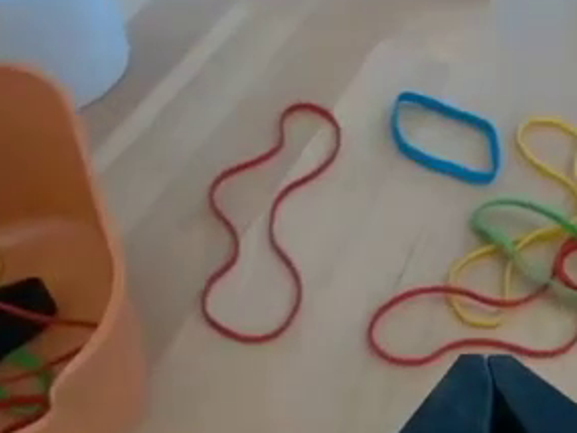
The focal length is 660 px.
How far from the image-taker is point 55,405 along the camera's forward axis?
0.199 metres

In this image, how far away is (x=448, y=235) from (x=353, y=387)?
89mm

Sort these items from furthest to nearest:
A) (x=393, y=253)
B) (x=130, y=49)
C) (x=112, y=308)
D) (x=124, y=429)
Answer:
(x=130, y=49)
(x=393, y=253)
(x=124, y=429)
(x=112, y=308)

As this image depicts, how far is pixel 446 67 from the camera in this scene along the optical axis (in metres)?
0.376

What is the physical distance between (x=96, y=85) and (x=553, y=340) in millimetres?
265

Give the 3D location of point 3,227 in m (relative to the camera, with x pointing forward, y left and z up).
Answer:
(0.317, 0.124, -0.006)

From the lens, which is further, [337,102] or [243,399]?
[337,102]

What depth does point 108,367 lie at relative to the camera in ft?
0.683

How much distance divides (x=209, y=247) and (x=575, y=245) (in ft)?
0.561

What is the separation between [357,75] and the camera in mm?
377

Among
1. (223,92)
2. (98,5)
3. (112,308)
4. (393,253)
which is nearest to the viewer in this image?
(112,308)

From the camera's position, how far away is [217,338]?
28.1 centimetres

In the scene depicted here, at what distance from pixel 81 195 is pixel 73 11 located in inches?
3.63

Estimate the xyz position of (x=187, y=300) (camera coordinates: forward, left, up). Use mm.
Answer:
(293, 42, -37)

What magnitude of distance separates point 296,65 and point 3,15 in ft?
0.472

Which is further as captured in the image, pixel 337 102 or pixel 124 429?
pixel 337 102

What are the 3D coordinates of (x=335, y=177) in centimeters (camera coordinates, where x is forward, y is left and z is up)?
(33.1, -2.4, 1.9)

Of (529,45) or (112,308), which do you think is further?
(529,45)

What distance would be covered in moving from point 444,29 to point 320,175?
5.44 inches

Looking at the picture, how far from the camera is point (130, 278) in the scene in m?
0.304

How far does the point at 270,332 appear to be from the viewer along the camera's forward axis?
0.919 feet

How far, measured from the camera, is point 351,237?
30.7 centimetres

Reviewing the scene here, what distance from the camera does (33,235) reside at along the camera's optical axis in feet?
1.043
